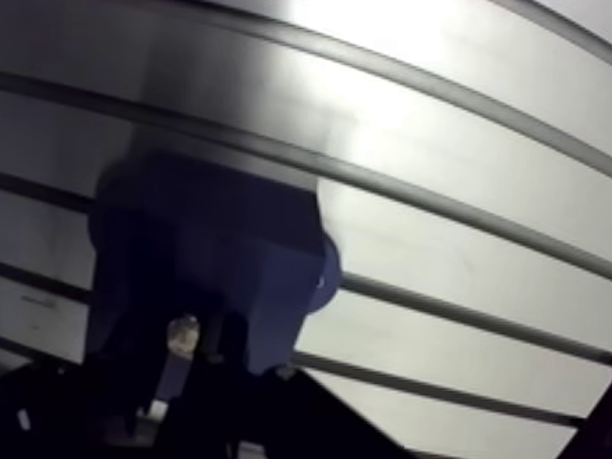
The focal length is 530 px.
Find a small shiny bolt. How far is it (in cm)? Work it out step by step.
Position in the image: (183, 326)
Opposite edges: (183, 315), (183, 357)
Apparent size = 357 - 315 = 42 px
Real size ≈ 1.4 cm
Distance = focal length × real size / apparent size = 530 × 1.4 / 42 = 17.7 cm
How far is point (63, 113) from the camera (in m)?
0.219
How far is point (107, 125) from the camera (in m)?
0.222
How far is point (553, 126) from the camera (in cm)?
21.6
